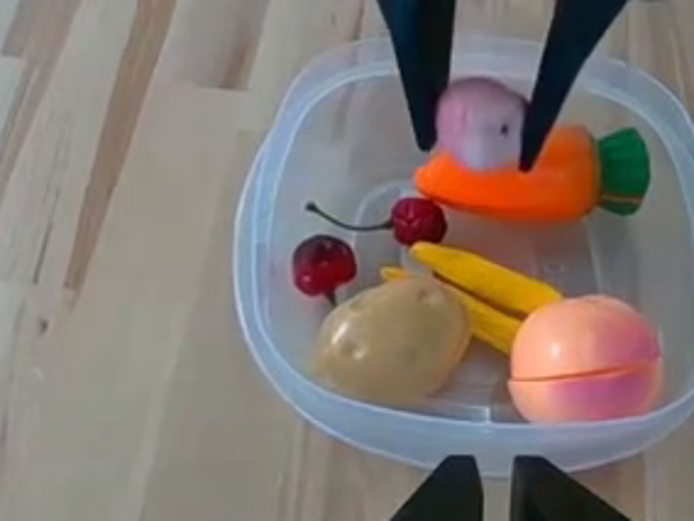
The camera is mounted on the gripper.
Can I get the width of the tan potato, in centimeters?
4.6 cm
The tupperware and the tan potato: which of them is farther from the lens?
the tupperware
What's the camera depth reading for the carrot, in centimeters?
30.5 cm
